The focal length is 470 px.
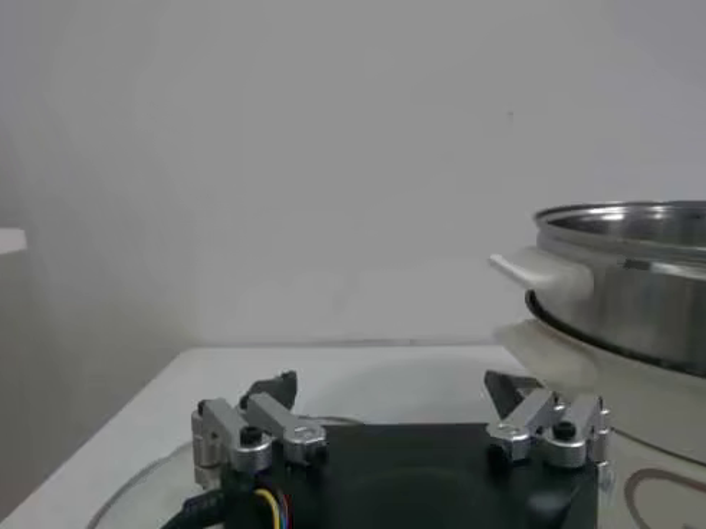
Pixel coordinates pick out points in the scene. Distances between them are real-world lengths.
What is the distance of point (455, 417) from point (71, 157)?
622 mm

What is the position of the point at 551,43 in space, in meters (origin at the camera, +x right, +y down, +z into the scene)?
(0.259, -0.288, 0.607)

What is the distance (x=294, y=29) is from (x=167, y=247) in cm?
35.2

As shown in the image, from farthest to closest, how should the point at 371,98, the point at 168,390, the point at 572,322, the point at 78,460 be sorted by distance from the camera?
the point at 371,98
the point at 168,390
the point at 78,460
the point at 572,322

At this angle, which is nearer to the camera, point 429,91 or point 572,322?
point 572,322

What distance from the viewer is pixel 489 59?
61.7 centimetres

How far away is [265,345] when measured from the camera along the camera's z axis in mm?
721

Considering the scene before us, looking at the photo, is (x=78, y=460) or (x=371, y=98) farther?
(x=371, y=98)

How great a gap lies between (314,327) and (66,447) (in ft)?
1.54

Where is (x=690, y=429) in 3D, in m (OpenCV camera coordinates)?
(0.199, 0.097, 0.268)

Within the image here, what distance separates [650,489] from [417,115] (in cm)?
50.1

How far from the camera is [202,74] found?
0.64 m

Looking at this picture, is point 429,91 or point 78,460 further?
point 429,91

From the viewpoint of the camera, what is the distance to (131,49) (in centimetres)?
63.9

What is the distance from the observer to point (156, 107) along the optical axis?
65.5 cm

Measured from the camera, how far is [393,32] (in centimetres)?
61.7

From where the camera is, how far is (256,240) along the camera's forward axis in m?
0.69

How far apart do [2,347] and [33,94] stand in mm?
390

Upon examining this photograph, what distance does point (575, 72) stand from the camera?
61.3cm

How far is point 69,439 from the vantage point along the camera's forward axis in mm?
781

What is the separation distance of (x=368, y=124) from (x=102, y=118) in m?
0.37

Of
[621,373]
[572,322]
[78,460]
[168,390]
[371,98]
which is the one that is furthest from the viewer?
[371,98]

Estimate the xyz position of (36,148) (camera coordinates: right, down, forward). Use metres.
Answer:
(-0.446, -0.163, 0.676)
